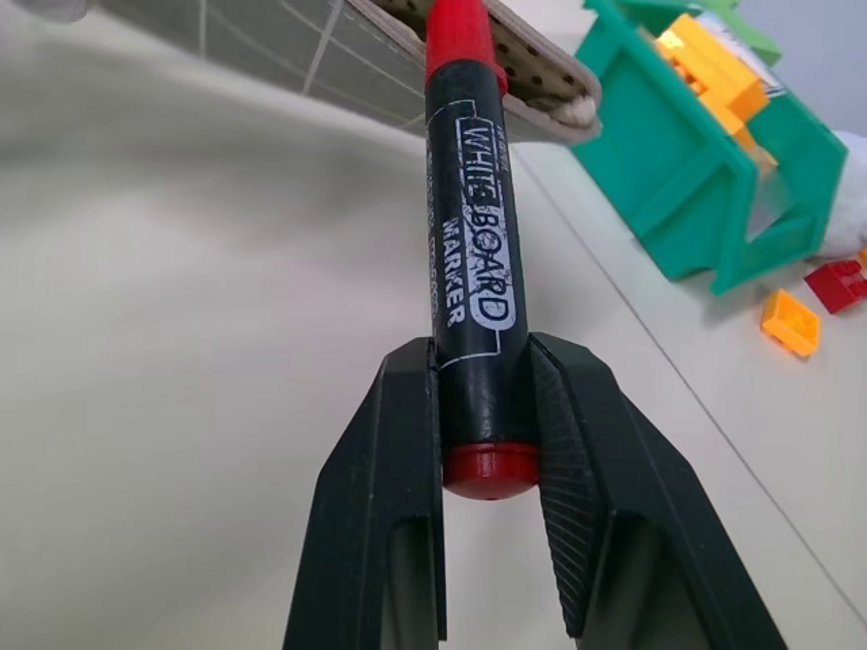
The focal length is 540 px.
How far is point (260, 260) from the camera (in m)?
0.209
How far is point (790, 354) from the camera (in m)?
0.322
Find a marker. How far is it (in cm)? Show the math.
Position in the image: (466, 257)
Opposite edges: (429, 252), (518, 246)
Apparent size = sqrt((518 - 429)^2 + (252 - 246)^2) = 89 px
Real size ≈ 1.7 cm
Depth = focal length * real size / apparent size = 540 * 1.7 / 89 = 10.3 cm
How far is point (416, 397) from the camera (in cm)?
7.4
